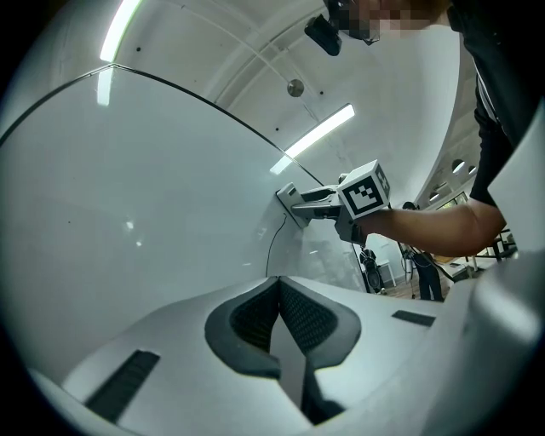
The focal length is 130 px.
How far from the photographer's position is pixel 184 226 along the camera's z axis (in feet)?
0.461

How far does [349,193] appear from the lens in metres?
0.198

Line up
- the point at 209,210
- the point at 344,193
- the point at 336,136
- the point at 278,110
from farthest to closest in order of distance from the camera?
1. the point at 336,136
2. the point at 278,110
3. the point at 344,193
4. the point at 209,210

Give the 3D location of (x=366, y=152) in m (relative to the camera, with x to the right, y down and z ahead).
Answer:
(2.559, -1.778, 2.889)

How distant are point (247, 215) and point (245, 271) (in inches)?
3.75

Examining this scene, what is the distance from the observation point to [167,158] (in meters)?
0.151

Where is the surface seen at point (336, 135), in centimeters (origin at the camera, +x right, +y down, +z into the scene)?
(138.1, -177.4, 240.0)

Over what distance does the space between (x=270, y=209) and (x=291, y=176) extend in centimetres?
22.2

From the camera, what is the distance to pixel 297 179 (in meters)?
0.484

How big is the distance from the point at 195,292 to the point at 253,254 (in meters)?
0.102

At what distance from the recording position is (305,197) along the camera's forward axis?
1.116 ft

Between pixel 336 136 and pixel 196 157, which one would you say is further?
pixel 336 136

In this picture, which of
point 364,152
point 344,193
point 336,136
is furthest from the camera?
point 364,152

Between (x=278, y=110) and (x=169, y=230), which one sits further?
(x=278, y=110)

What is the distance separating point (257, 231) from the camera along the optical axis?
0.228 meters

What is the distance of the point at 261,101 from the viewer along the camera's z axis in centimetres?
158.9

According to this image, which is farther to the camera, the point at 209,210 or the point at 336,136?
the point at 336,136

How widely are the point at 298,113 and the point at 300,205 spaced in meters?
2.391

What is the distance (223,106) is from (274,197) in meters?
1.998

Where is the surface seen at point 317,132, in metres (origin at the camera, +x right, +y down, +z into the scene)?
(0.564, -1.098, 1.464)

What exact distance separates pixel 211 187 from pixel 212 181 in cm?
1.3

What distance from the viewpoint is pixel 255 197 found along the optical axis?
0.860 ft

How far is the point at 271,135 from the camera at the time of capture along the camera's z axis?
218.4cm
